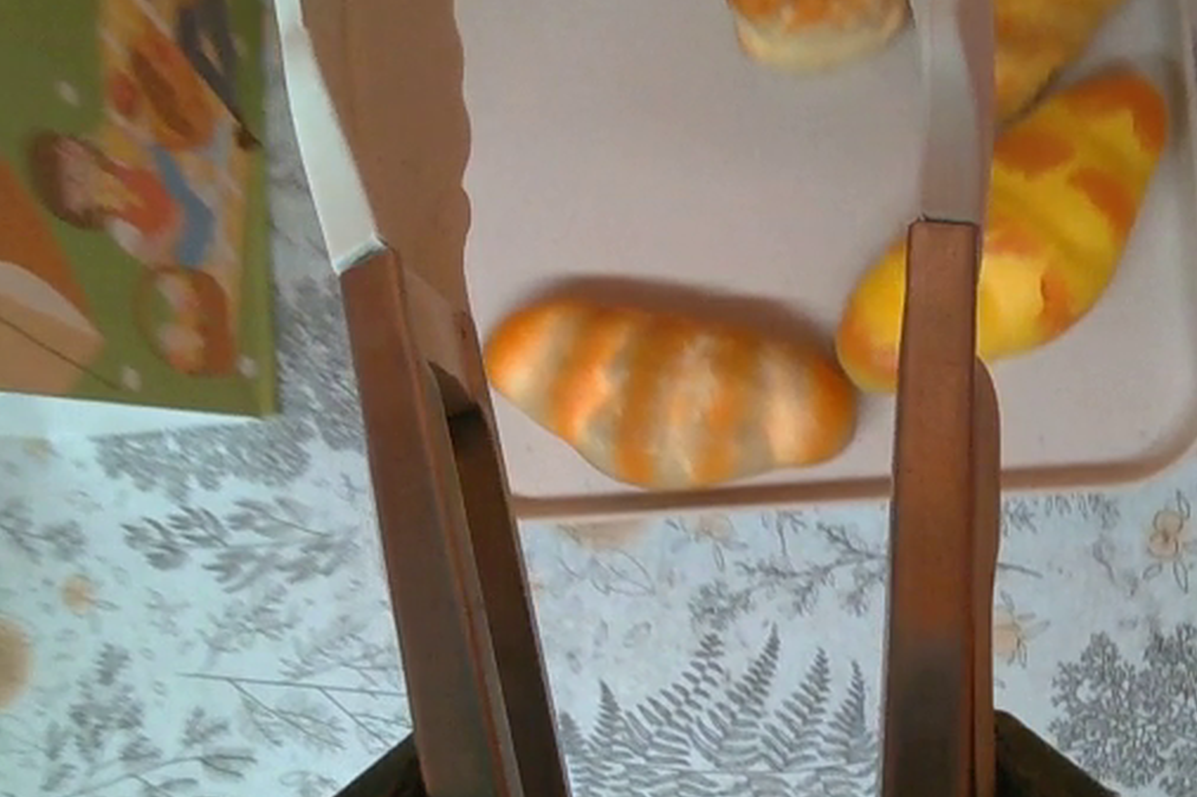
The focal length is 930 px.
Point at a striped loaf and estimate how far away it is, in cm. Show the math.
Location: (673, 389)
Endpoints: (652, 487), (685, 313)
Size in pixels = √((685 - 652)² + (487 - 313)²) = 177 px
True size ≈ 5.9 cm
Distance = focal length × true size / size in pixels = 930 × 5.9 / 177 = 31.0 cm
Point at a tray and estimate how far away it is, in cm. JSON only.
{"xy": [644, 138], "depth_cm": 33.9}
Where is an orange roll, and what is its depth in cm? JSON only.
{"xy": [1042, 232], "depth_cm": 27.5}
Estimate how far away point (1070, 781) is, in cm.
7.3
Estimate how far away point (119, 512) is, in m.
0.378
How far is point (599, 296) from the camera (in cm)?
34.0
